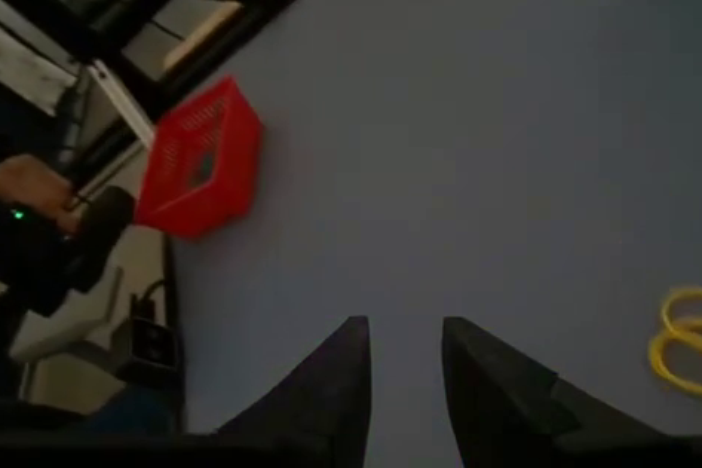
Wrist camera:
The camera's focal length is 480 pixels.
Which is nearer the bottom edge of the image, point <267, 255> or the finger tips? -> The finger tips
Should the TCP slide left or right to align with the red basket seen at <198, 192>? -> Left
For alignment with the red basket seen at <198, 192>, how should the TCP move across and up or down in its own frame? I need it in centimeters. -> 15.9cm left, 4.4cm down
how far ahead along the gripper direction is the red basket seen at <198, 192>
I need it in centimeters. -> About 32.3cm
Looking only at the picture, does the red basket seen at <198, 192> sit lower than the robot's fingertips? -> No
